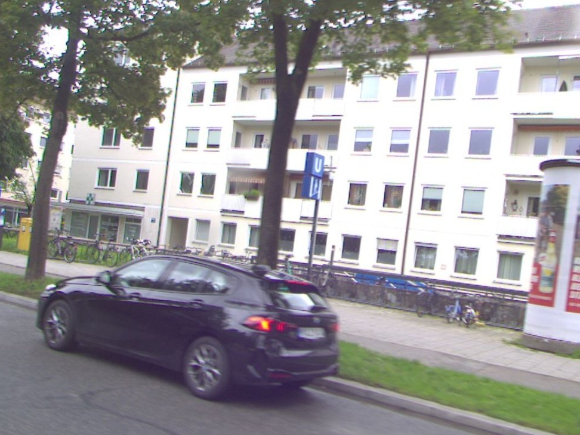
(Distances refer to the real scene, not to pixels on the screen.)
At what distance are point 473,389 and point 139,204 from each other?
1467 inches

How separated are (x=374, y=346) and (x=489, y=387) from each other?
9.28ft

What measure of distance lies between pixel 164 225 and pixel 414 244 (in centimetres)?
1820

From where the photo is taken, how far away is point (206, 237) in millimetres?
39022

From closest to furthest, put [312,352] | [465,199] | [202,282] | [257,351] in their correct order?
[257,351] → [312,352] → [202,282] → [465,199]

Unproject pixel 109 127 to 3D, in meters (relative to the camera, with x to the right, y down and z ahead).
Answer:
(-4.72, -2.25, 16.11)

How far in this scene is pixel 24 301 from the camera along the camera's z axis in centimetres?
1196

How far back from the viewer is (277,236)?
9709 millimetres

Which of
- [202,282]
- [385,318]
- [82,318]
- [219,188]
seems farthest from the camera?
[219,188]

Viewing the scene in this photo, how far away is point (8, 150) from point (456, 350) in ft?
103

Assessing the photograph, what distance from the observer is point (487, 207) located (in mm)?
28788

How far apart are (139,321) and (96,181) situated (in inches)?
1599

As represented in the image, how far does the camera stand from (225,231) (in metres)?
38.5

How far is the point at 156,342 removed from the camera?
676cm

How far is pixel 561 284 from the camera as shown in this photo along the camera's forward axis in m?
12.1

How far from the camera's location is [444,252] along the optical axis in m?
29.7

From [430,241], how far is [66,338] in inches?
976

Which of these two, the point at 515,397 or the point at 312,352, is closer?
the point at 312,352

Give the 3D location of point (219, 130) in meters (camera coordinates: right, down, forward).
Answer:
(-4.54, -5.37, 39.22)

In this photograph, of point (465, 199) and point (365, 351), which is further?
point (465, 199)

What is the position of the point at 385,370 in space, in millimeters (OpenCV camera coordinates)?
(1386, 2137, 8357)

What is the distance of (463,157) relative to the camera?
1175 inches

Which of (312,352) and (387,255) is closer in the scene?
(312,352)
